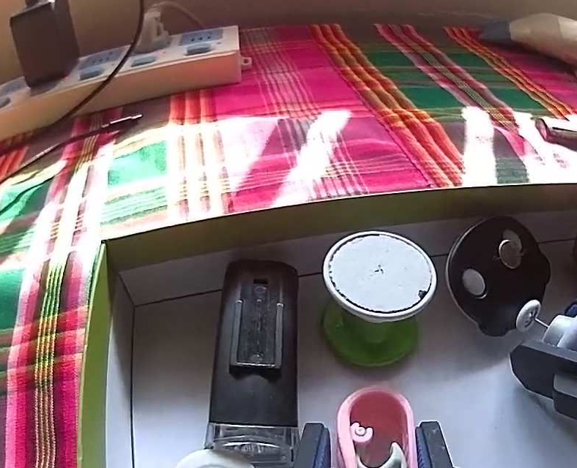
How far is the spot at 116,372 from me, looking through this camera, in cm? 13.1 centimeters from the camera.
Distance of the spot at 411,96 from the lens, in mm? Approximately 297 millimeters.
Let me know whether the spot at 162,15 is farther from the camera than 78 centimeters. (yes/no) No
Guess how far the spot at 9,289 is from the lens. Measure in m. Approximately 0.182 meters.
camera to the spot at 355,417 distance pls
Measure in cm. 11.1 centimeters or so.
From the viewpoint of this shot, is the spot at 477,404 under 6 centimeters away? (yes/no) No
